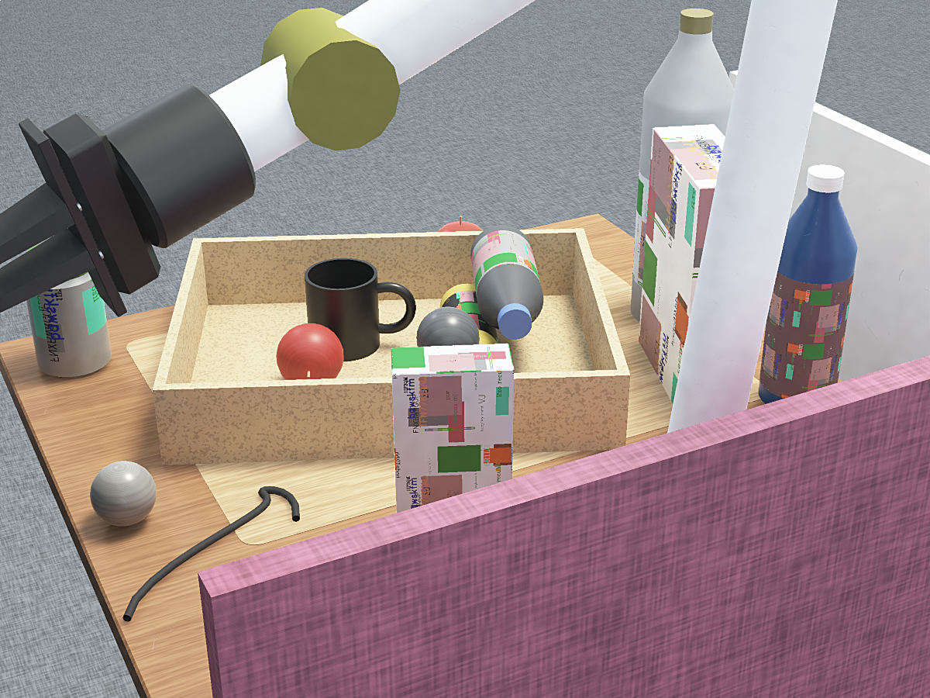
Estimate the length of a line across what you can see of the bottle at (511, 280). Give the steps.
Physical size ≈ 5.9 cm
Opposite edges: (476, 290), (538, 274)
Size in the image = √((538 - 476)² + (290 - 274)²) = 64 px
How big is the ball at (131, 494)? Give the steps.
Physical size ≈ 5.1 cm
Opposite edges: (90, 494), (156, 494)
Size in the image = 156 - 90 = 66 px
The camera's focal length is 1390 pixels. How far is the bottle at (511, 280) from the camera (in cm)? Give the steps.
Distance from the camera = focal length · physical size / size in the image = 1390 · 5.9 / 64 = 128.1 cm
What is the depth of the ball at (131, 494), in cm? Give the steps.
Distance from the camera = focal length · physical size / size in the image = 1390 · 5.1 / 66 = 107.4 cm
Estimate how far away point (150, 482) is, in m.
1.107
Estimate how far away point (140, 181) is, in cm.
69.3
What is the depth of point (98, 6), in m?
5.294
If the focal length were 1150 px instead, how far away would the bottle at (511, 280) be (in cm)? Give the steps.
Distance from the camera = focal length · physical size / size in the image = 1150 · 5.9 / 64 = 106.0 cm
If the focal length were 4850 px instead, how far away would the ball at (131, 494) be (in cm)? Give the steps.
Distance from the camera = focal length · physical size / size in the image = 4850 · 5.1 / 66 = 374.8 cm
